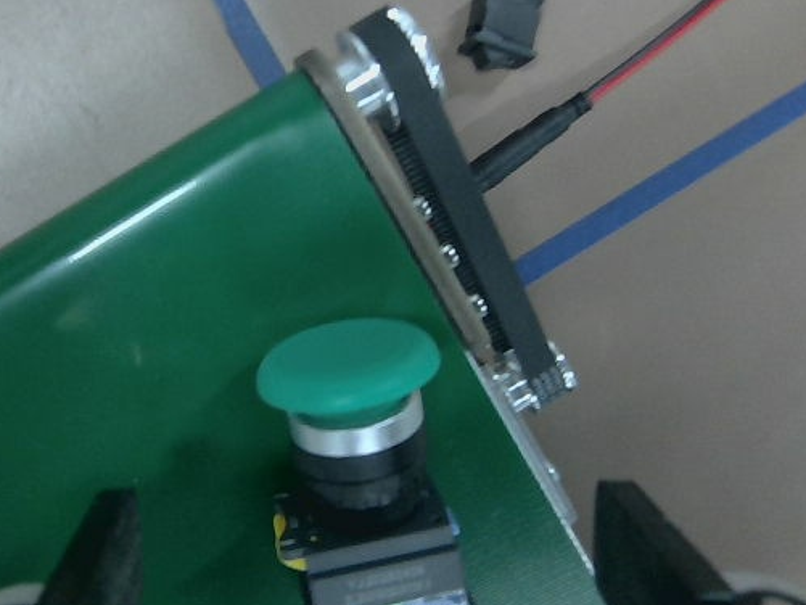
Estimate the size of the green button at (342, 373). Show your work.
Actual span ≈ 4.1 cm
Edge pixels: (258, 373), (435, 373)
Span in the image = 435 − 258 = 177 px
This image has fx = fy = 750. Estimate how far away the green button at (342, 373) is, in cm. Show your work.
Depth = focal length × actual span ÷ span in the image = 750 × 4.1 ÷ 177 = 17.4 cm
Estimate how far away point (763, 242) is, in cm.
28.0
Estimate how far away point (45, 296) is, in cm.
17.5
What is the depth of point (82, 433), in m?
0.18
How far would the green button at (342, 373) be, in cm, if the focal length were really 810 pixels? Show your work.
Depth = focal length × actual span ÷ span in the image = 810 × 4.1 ÷ 177 = 18.8 cm
